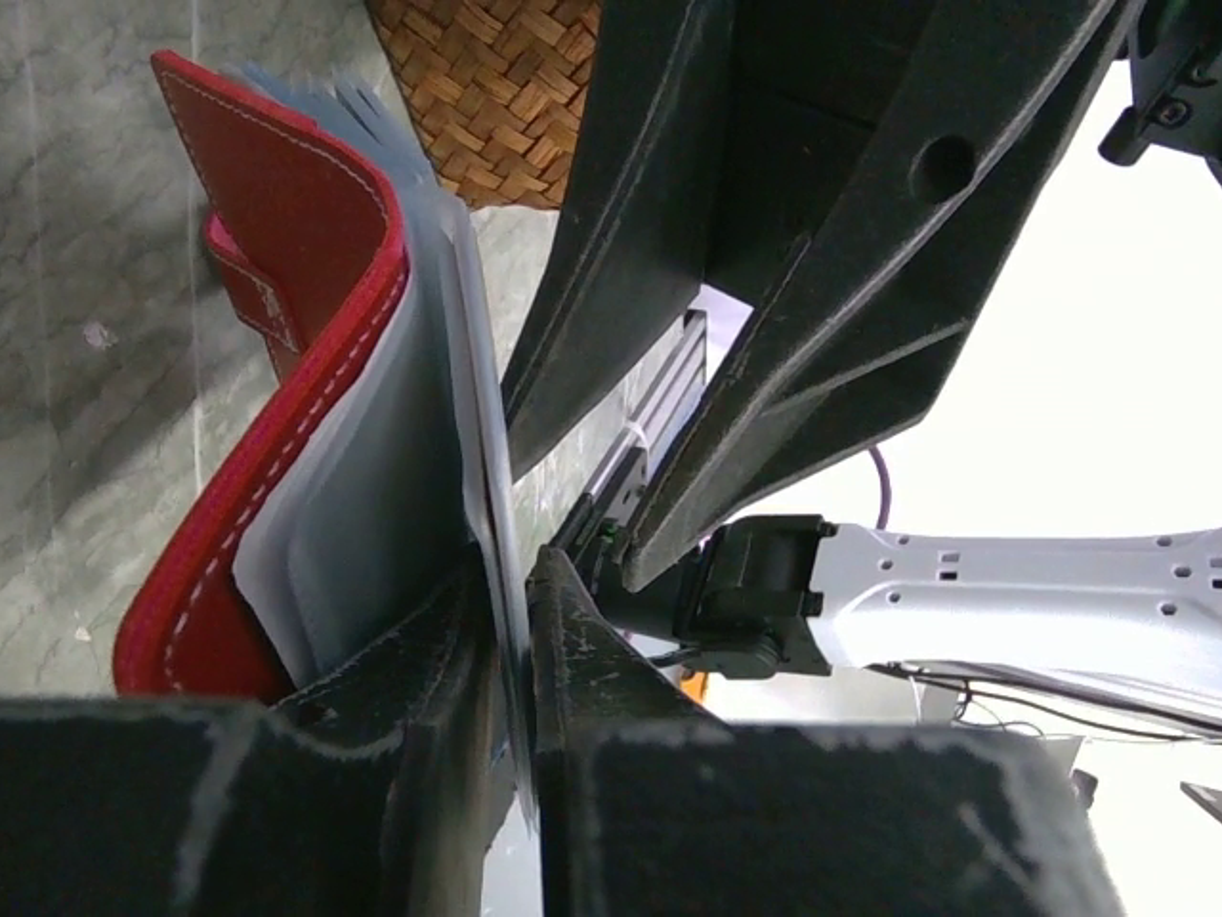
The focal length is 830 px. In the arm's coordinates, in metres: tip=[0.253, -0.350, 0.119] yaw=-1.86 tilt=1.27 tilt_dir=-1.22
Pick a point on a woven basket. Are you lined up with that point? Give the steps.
Woven basket: at (487, 56)
Going straight down, the gripper lands at: (100, 488)
Offset right in the picture ≈ 0.115 m
Offset up in the picture ≈ 0.106 m
Picture right, in the arm's axes = (cos(yaw), sin(yaw)) = (cos(-1.86), sin(-1.86)) = (-0.285, -0.958)
Picture up, in the arm's axes = (-sin(yaw), cos(yaw)) = (0.958, -0.285)
Move = offset right * picture right + offset up * picture up = 0.115 * (-0.285, -0.958) + 0.106 * (0.958, -0.285) = (0.069, -0.140) m
Goal = tip + move = (0.253, -0.350) + (0.069, -0.140) = (0.322, -0.490) m
Distance to move = sqrt(0.069^2 + (-0.140)^2) = 0.156 m
Lined up (within 0.02 m)? 0.156 >= 0.02, so no
